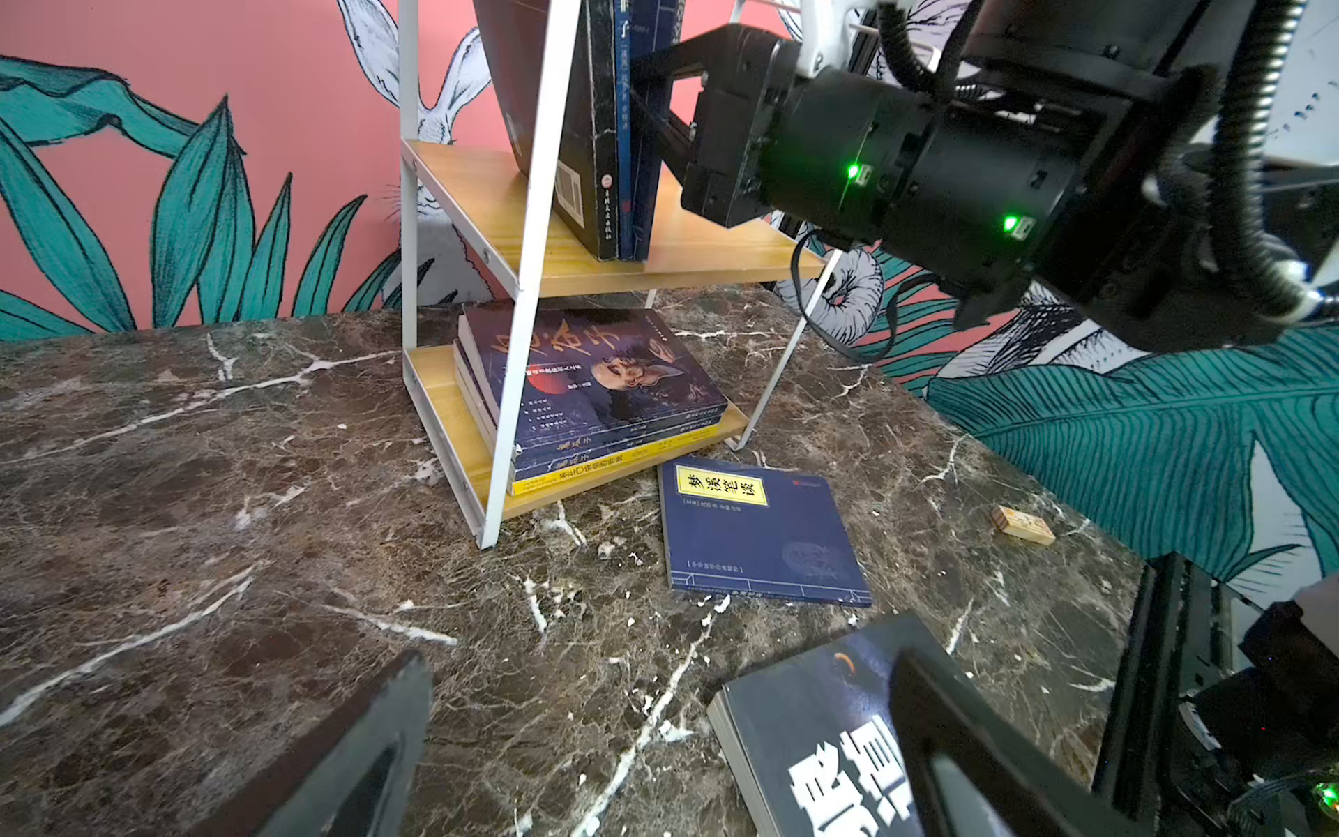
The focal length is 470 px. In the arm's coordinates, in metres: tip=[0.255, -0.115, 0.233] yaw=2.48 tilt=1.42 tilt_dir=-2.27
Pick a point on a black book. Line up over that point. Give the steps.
Black book: at (590, 131)
Spot straight below the gripper: below the picture
Gap right in the picture ≈ -0.042 m
Gap up in the picture ≈ 0.214 m
Picture right, in the arm's axes = (cos(yaw), sin(yaw)) = (cos(2.48), sin(2.48)) = (-0.789, 0.614)
Picture up, in the arm's axes = (-sin(yaw), cos(yaw)) = (-0.614, -0.789)
Move = gap right × picture right + gap up × picture up = -0.042 × (-0.789, 0.614) + 0.214 × (-0.614, -0.789) = (-0.098, -0.195) m
Target = tip + move = (0.255, -0.115) + (-0.098, -0.195) = (0.157, -0.310) m
Length of the move = √((-0.098)² + (-0.195)²) = 0.218 m
Lined up already (within 0.02 m)? 0.218 ≥ 0.02, so no
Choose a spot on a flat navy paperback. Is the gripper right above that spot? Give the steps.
Flat navy paperback: at (761, 543)
Spot straight below the gripper: below the picture
Gap right in the picture ≈ 0.158 m
Gap up in the picture ≈ 0.230 m
Picture right, in the arm's axes = (cos(yaw), sin(yaw)) = (cos(2.48), sin(2.48)) = (-0.789, 0.614)
Picture up, in the arm's axes = (-sin(yaw), cos(yaw)) = (-0.614, -0.789)
Move = gap right × picture right + gap up × picture up = 0.158 × (-0.789, 0.614) + 0.230 × (-0.614, -0.789) = (-0.266, -0.084) m
Target = tip + move = (0.255, -0.115) + (-0.266, -0.084) = (-0.011, -0.199) m
Length of the move = √((-0.266)² + (-0.084)²) = 0.279 m
Lined up (within 0.02 m)? 0.279 ≥ 0.02, so no
